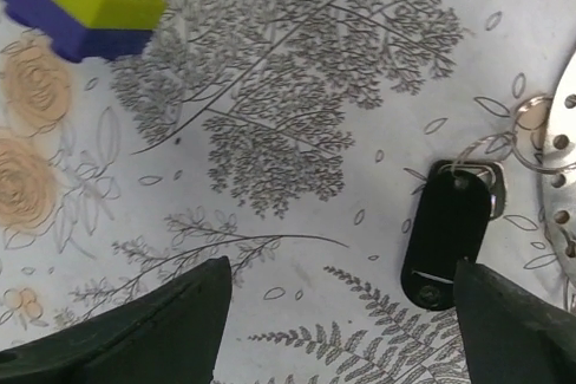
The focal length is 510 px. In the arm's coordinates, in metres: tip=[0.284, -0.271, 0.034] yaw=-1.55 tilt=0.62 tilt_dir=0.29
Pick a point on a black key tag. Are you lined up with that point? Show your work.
Black key tag: pixel (456, 199)
Spot straight below the gripper: (352, 248)
Error right in the picture ~ 0.032 m
Error up in the picture ~ 0.020 m
Picture right, in the arm's axes = (cos(yaw), sin(yaw)) = (cos(-1.55), sin(-1.55)) = (0.021, -1.000)
Picture up, in the arm's axes = (-sin(yaw), cos(yaw)) = (1.000, 0.021)
Move = error right * picture right + error up * picture up = 0.032 * (0.021, -1.000) + 0.020 * (1.000, 0.021) = (0.021, -0.032) m
Target = tip + move = (0.284, -0.271) + (0.021, -0.032) = (0.305, -0.303) m
Distance to move = sqrt(0.021**2 + (-0.032)**2) = 0.038 m
Lined up (within 0.02 m)? 0.038 >= 0.02, so no
